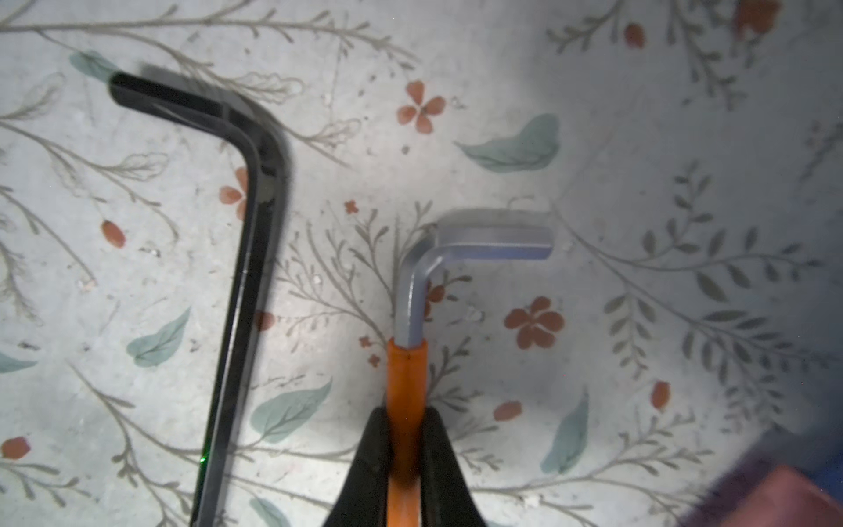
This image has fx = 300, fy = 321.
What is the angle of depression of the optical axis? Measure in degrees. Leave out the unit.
77
